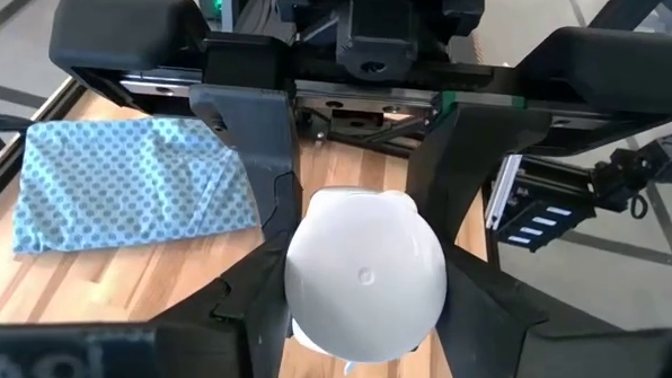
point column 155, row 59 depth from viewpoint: 0.102 m
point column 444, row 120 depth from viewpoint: 0.114 m
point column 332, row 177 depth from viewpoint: 0.625 m
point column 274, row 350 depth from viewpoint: 0.087 m
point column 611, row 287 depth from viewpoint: 1.621 m
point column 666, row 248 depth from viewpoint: 1.832 m
